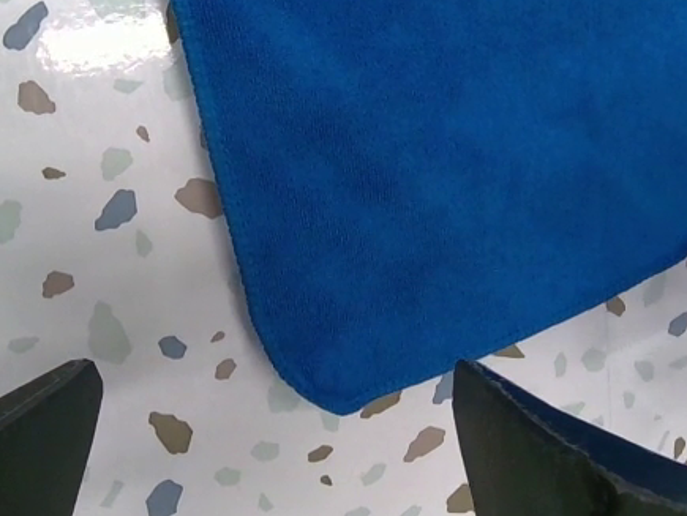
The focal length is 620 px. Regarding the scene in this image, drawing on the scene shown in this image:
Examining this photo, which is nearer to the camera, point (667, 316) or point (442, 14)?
point (442, 14)

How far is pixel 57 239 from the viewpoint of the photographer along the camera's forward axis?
7.21 inches

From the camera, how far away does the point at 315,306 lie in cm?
21.8

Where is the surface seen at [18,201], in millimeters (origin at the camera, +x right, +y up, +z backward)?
(-96, 17, -177)

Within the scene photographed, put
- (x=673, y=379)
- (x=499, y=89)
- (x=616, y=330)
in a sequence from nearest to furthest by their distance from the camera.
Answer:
(x=499, y=89), (x=616, y=330), (x=673, y=379)

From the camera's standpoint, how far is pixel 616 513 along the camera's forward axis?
7.3cm

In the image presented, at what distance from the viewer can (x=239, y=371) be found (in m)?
0.216

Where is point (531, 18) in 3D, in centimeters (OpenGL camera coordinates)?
(6.9, 8.9, -23.4)

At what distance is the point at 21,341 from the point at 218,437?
7.5 centimetres

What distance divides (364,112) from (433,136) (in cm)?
2.9

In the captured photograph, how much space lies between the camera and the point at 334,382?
0.227m

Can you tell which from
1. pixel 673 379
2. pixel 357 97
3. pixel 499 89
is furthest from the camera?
pixel 673 379

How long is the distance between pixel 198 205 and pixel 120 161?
2.8cm

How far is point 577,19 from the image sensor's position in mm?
243

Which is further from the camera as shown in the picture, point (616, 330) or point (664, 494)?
point (616, 330)

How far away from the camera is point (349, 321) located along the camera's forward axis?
225mm

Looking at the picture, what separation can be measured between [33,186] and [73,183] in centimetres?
1.1

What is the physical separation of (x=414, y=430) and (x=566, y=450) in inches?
6.58

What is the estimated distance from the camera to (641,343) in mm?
301

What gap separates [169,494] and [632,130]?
9.18 inches

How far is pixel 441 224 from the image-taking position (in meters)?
0.233

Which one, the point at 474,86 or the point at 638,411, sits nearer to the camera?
the point at 474,86

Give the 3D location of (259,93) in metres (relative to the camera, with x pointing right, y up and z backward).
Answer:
(-0.027, 0.052, -0.196)
